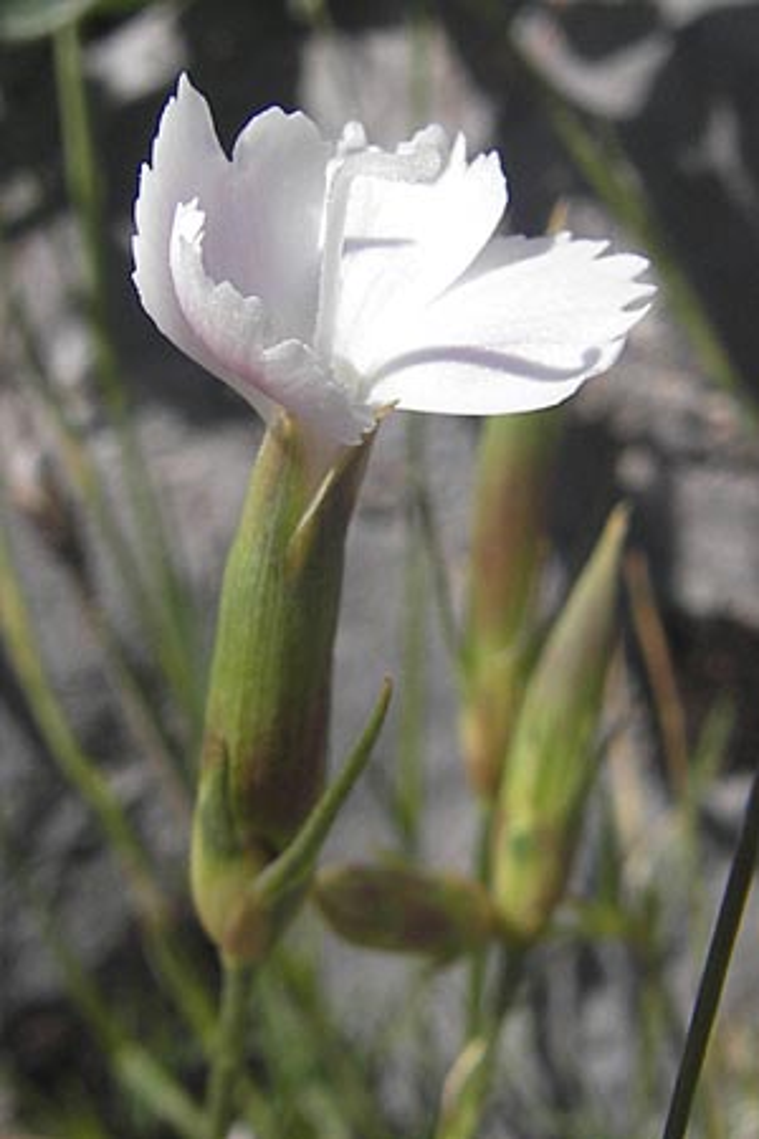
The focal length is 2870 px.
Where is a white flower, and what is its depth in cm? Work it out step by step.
Position in the image: (363, 274)
Opposite edges: (140, 213), (621, 345)
Apparent size = sqrt((621 - 140)**2 + (345 - 213)**2) = 499 px
Actual size ~ 2.0 cm
Depth = focal length * actual size / apparent size = 2870 * 2.0 / 499 = 11.5 cm
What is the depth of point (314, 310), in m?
0.120
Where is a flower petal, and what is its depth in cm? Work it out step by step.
Position in the image: (160, 201)
Opposite edges: (163, 332), (185, 77)
Apparent size = sqrt((185 - 163)**2 + (332 - 77)**2) = 256 px
Actual size ~ 1.0 cm
Depth = focal length * actual size / apparent size = 2870 * 1.0 / 256 = 11.2 cm
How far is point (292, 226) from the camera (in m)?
0.119
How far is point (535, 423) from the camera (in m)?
0.153
